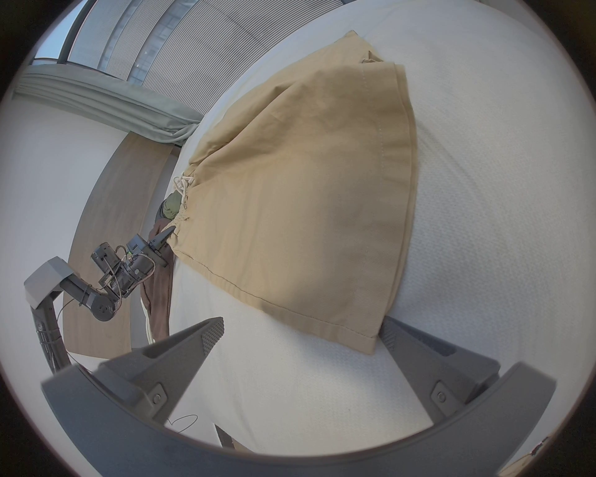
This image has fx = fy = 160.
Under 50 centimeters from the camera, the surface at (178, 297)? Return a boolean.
True
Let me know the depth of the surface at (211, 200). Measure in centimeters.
Roughly 25 centimeters from the viewpoint.
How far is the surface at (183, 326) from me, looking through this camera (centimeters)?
I'd estimate 24 centimeters.
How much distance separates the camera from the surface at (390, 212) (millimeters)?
About 84 millimeters.
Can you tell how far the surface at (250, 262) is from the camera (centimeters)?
Estimated at 15 centimeters.
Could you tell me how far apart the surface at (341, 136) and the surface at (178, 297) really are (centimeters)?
About 40 centimeters.
